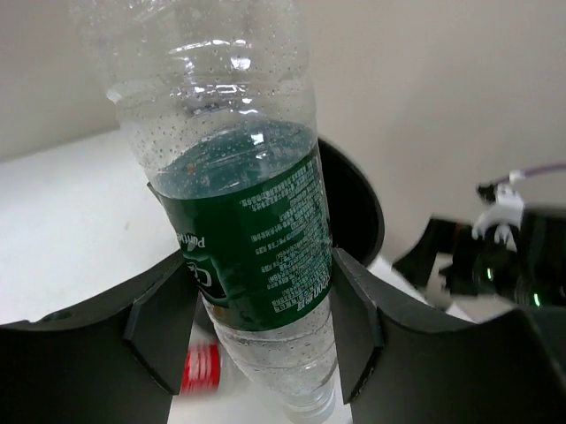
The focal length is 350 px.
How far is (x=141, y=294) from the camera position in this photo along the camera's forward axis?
0.09 metres

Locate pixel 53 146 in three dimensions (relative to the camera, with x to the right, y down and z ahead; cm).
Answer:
(-40.8, -12.7, 62.9)

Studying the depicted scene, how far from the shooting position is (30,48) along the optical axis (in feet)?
1.59

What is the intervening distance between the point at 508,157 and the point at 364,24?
372 millimetres

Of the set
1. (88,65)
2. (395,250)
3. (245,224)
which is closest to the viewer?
(245,224)

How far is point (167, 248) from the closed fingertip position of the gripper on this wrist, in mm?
484

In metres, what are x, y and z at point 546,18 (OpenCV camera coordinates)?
(0.413, -0.302, 0.527)

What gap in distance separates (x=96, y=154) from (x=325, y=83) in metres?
0.48

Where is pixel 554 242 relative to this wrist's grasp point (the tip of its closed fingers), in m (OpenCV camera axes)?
(0.266, 0.009, 0.172)

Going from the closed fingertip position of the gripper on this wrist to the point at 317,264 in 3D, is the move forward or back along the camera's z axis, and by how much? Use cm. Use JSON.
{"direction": "back", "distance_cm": 2.6}

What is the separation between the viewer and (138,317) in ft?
0.27

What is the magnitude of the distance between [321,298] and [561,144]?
68.6 cm

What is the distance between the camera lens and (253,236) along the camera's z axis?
0.11m

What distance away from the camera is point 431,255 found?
0.43m

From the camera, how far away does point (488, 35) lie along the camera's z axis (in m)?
0.56

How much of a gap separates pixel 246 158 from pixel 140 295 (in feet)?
0.16

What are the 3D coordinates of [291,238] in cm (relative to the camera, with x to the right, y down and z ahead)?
(0.5, 0.8, 11.2)

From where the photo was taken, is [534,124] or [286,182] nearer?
[286,182]

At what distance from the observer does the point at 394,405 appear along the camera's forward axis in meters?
0.07

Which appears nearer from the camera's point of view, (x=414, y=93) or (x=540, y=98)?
(x=540, y=98)

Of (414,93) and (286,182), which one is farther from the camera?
(414,93)

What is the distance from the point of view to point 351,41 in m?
0.66

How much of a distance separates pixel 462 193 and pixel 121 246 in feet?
2.26

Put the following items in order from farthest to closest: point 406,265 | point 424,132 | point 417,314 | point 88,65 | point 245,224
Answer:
point 424,132, point 88,65, point 406,265, point 245,224, point 417,314

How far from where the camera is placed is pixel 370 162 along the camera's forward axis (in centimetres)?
81.2

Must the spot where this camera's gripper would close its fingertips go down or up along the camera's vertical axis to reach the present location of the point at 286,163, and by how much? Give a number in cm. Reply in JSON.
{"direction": "up", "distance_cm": 3.2}
